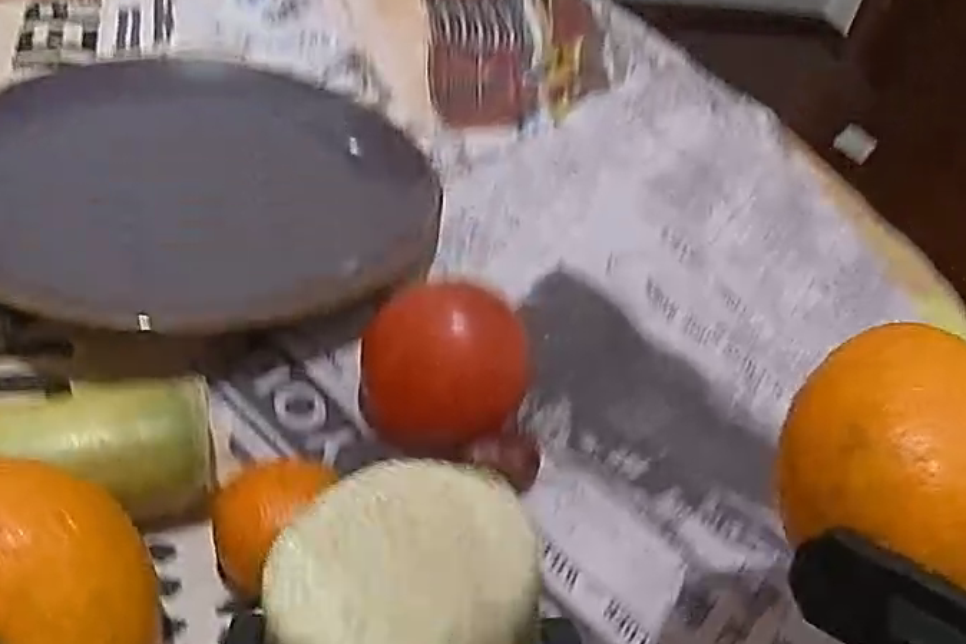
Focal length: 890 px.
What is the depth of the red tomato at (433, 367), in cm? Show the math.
Actual size ≈ 4.8 cm
Opposite edges: (361, 367), (529, 367)
Apparent size = 529 − 361 = 168 px
Distance = focal length × actual size / apparent size = 890 × 4.8 / 168 = 25.4 cm
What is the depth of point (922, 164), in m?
1.730
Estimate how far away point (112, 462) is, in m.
0.207
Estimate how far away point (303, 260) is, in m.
0.293
